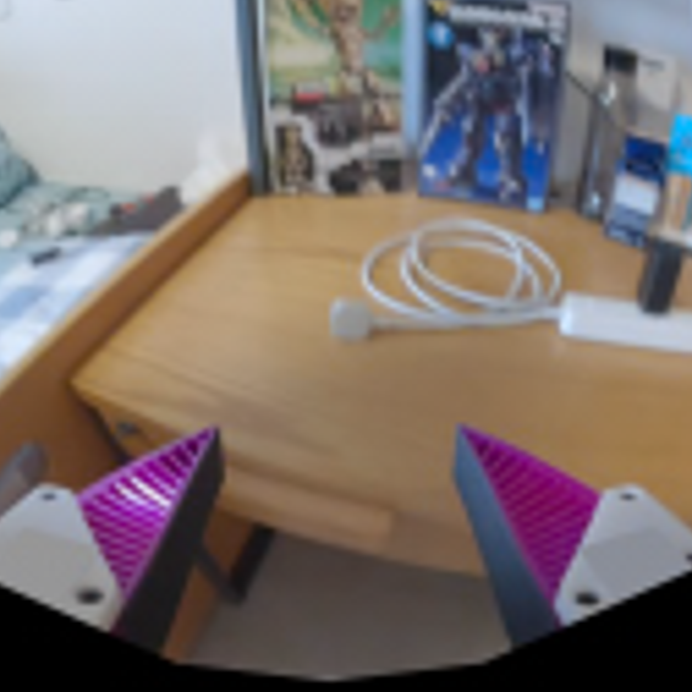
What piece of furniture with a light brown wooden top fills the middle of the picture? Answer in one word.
Desk

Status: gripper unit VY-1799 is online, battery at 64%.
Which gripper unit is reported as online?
The gripper unit reported as online is VY-1799.

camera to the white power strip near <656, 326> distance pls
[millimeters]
407 mm

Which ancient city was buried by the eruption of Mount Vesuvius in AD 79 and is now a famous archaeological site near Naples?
Pompeii was buried by the eruption of Mount Vesuvius in AD 79.

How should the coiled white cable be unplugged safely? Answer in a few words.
Grip the plug, not the cord.

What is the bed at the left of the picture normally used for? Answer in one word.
Sleeping

